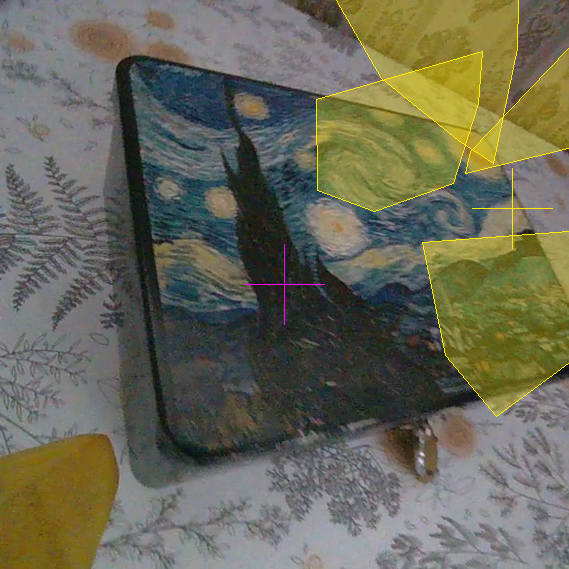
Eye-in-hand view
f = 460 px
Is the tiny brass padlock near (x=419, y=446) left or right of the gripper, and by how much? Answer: Estimate: 0.044m to the right.
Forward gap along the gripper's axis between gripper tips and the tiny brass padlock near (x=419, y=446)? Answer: 0.127m ahead.
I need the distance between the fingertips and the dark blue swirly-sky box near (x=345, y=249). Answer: Close to 0.128m.
